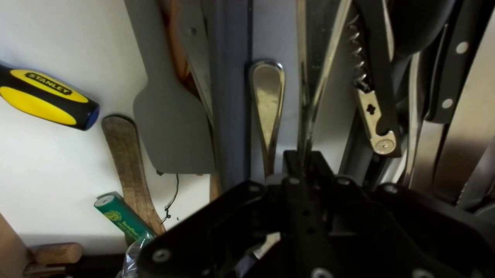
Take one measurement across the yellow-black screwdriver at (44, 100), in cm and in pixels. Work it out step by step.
True span ≈ 3.0 cm
Opposite edges: (39, 117), (53, 78)
Span in pixels = √((53 − 39)² + (117 − 78)²) = 41 px
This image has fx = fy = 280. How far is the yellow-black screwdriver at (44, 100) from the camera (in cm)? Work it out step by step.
Depth = focal length × true span / span in pixels = 280 × 3.0 / 41 = 20.5 cm
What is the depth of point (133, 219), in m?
0.296
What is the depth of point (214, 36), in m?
0.140
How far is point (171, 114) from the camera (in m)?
0.212
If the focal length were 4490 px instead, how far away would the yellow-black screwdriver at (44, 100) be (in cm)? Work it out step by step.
Depth = focal length × true span / span in pixels = 4490 × 3.0 / 41 = 328.5 cm
